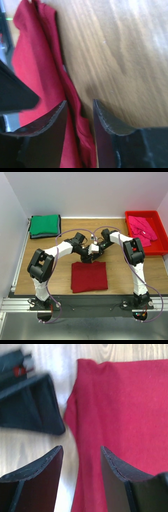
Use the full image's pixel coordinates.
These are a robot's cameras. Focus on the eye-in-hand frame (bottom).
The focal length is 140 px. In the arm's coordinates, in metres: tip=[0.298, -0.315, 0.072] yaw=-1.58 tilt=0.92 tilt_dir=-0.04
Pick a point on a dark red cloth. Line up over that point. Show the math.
Dark red cloth: pixel (140, 416)
Where the gripper would land: (81, 446)
Gap right in the picture ≈ 0.081 m
Gap up in the picture ≈ 0.040 m
Picture right, in the arm's axes = (cos(yaw), sin(yaw)) = (cos(-1.58), sin(-1.58)) = (-0.009, -1.000)
Picture up, in the arm's axes = (-sin(yaw), cos(yaw)) = (1.000, -0.009)
Move = gap right * picture right + gap up * picture up = 0.081 * (-0.009, -1.000) + 0.040 * (1.000, -0.009) = (0.039, -0.081) m
Goal = tip + move = (0.298, -0.315) + (0.039, -0.081) = (0.337, -0.396) m
Length of the move = sqrt(0.039^2 + (-0.081)^2) = 0.090 m
Lined up before moving (within 0.02 m)? 0.090 >= 0.02, so no
